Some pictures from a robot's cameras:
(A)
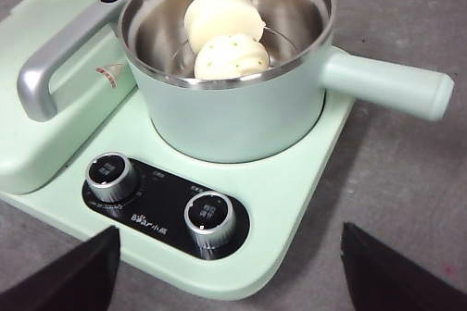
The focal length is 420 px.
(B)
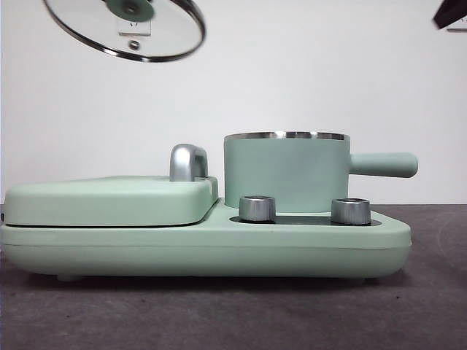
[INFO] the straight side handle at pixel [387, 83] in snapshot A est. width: 28 mm.
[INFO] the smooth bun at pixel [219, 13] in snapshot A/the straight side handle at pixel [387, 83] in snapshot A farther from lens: The smooth bun.
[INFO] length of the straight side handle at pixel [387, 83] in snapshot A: 79 mm.
